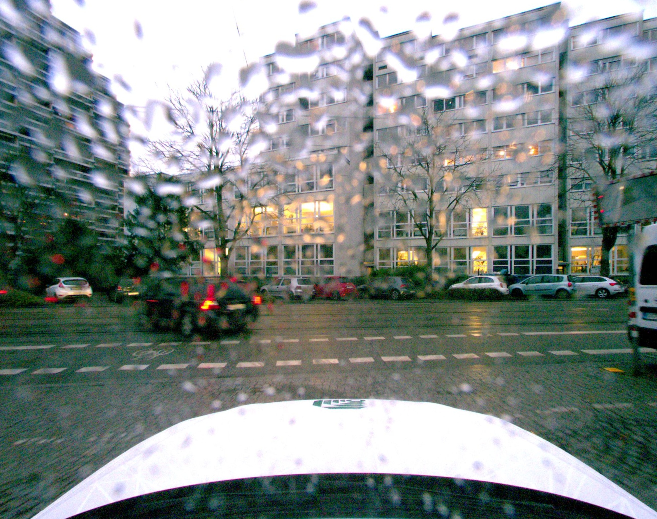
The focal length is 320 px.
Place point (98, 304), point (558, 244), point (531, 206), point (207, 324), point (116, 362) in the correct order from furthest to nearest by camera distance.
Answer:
point (558, 244) → point (531, 206) → point (98, 304) → point (207, 324) → point (116, 362)

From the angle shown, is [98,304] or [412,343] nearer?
[412,343]

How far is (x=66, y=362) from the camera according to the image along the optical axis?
6.42m

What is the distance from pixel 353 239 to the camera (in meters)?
32.0

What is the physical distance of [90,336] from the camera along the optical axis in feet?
28.6

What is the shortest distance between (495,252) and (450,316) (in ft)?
74.8

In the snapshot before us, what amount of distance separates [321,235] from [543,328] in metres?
20.9

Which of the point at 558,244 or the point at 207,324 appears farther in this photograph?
the point at 558,244

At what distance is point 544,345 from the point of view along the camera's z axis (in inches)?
278

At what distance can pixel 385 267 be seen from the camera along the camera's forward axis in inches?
1319

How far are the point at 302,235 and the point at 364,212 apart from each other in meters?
11.7

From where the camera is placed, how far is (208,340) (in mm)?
7929

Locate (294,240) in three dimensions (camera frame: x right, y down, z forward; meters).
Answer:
(-3.00, -1.64, 29.40)

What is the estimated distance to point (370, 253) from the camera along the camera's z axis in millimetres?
34740

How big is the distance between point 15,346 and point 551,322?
14.7 meters

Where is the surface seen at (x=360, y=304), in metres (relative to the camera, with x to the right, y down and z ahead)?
(1.76, 2.37, 17.10)

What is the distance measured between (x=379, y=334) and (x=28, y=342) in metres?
8.62

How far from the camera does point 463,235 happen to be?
3227 centimetres

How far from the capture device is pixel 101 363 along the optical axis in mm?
6325

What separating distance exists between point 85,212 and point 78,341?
211 ft

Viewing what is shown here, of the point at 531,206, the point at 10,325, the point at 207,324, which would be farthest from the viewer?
the point at 531,206

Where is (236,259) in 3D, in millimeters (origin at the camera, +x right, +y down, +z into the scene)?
(-9045, 71, 32270)

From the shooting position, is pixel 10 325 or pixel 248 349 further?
pixel 10 325
